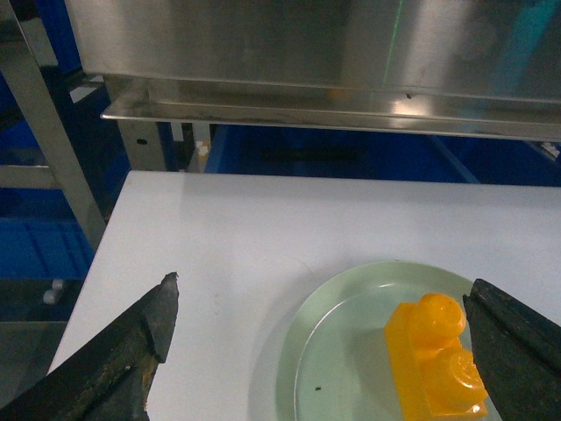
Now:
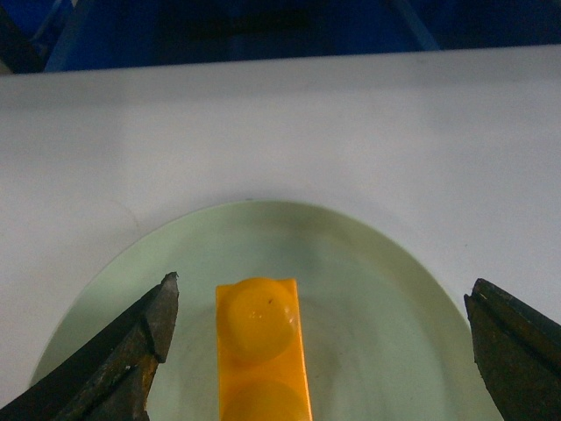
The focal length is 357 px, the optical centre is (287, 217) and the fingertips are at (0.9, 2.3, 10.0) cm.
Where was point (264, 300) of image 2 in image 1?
[447, 302]
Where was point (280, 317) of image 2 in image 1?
[458, 311]
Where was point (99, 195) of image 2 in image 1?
[281, 253]
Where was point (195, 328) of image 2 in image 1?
[363, 343]
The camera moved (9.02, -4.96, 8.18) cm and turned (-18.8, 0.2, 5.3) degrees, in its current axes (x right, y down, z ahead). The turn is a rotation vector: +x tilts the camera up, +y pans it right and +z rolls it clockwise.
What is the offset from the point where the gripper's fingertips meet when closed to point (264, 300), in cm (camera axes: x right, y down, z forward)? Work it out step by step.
Same point in image 1: (447, 302)
Lens distortion: small
Without the rotation = (447, 302) rotated by (18.8, -0.2, -5.3) degrees = (445, 169)
Disparity in x = 445 - 264 = 181 px
Pixels from centre = 445 - 287 = 158 px
Depth = (focal length * move right - pixels from centre * move ahead) / disparity = (357 * 9.02 - 158 * 8.18) / 181 = (3220.14 - 1292.44) / 181 = 1927.7 / 181 = 10.7 cm
Right of the camera = (x - centre x) * depth / focal length = (264 - 287) * 10.7 / 357 = -0.7 cm
Down from the camera = (y - centre y) * depth / focal length = (300 - 217) * 10.7 / 357 = 2.5 cm
Offset = (right, down, depth) - fingertips = (-0.7, 2.5, 10.7) - (0.9, 2.3, 10.0) = (-1.6, 0.2, 0.7) cm
Between the fingers? yes
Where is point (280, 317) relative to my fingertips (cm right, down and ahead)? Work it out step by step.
Same point in image 1: (458, 311)
Lens distortion: small
Without the rotation = (458, 311) rotated by (18.8, -0.2, -5.3) degrees = (455, 176)
Disparity in x = 455 - 280 = 175 px
Pixels from centre = 455 - 287 = 168 px
Depth = (focal length * move right - pixels from centre * move ahead) / disparity = (357 * 9.02 - 168 * 8.18) / 175 = (3220.14 - 1374.24) / 175 = 1845.9 / 175 = 10.5 cm
Right of the camera = (x - centre x) * depth / focal length = (280 - 287) * 10.5 / 357 = -0.2 cm
Down from the camera = (y - centre y) * depth / focal length = (317 - 217) * 10.5 / 357 = 2.9 cm
Offset = (right, down, depth) - fingertips = (-0.2, 2.9, 10.5) - (0.9, 2.3, 10.0) = (-1.1, 0.6, 0.5) cm
Between the fingers? yes
